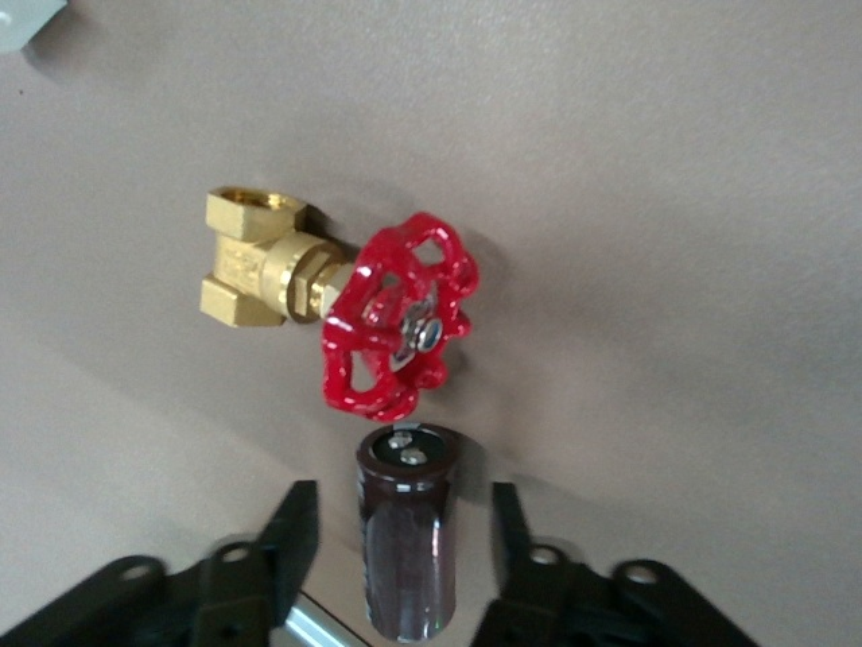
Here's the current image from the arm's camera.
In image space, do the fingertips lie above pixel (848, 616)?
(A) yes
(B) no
A
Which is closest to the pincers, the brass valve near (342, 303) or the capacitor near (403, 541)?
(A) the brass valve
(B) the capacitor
B
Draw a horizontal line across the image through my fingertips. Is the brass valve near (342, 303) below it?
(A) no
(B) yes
A
